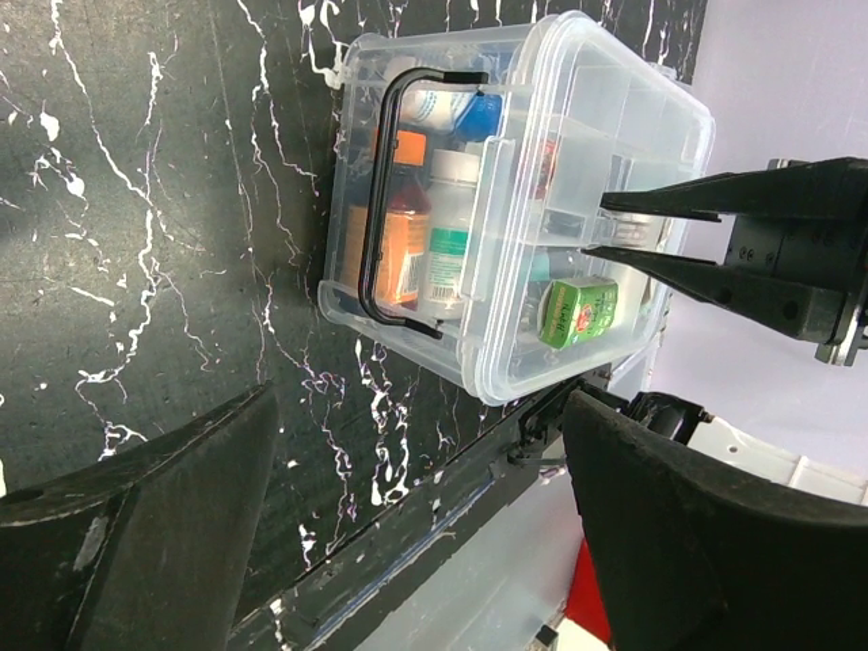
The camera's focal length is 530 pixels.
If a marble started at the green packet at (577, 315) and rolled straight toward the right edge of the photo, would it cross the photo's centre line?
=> No.
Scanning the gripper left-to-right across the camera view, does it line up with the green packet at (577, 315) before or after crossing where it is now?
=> After.
